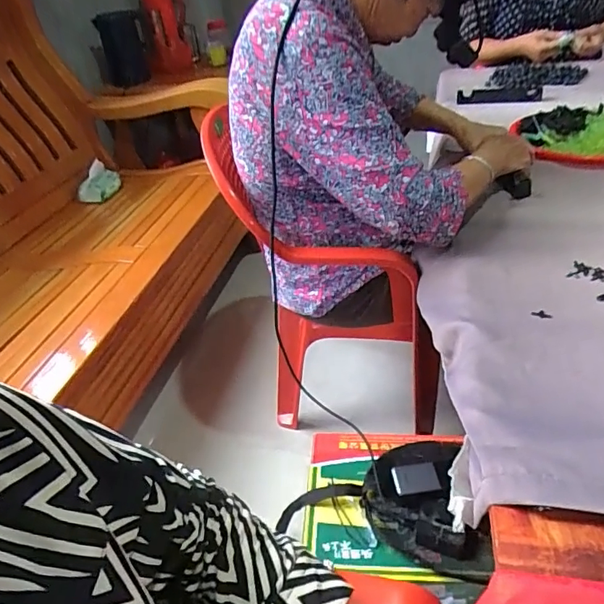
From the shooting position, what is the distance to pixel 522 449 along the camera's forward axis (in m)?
0.433

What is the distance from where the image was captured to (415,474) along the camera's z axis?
2.817 ft

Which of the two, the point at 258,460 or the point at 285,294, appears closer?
the point at 285,294

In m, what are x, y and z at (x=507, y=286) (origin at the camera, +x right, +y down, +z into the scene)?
(0.263, -0.020, 0.617)

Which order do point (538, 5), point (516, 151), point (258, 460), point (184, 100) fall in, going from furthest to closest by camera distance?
point (184, 100)
point (538, 5)
point (258, 460)
point (516, 151)

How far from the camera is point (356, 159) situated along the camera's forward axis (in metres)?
0.644

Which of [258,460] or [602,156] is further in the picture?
[258,460]

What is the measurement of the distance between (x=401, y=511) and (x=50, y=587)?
0.741 meters

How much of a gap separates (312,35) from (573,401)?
0.507m

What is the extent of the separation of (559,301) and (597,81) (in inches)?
41.12

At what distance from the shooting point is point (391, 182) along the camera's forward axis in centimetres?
64.0

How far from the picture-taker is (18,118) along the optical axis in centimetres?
156.2

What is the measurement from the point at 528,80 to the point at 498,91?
0.259 feet

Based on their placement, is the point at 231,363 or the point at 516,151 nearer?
the point at 516,151

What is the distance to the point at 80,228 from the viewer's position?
167.9 cm

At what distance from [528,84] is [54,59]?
151.0 cm

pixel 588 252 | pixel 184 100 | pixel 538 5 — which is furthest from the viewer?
pixel 184 100

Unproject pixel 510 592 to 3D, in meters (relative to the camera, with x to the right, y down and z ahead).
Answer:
(0.151, 0.211, 0.351)

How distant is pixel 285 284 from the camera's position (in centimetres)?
88.8

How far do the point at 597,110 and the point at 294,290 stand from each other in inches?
27.94

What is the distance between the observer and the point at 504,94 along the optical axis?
135.7 centimetres

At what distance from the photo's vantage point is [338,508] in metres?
0.865

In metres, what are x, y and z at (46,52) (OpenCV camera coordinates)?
(-0.848, -0.829, 1.605)
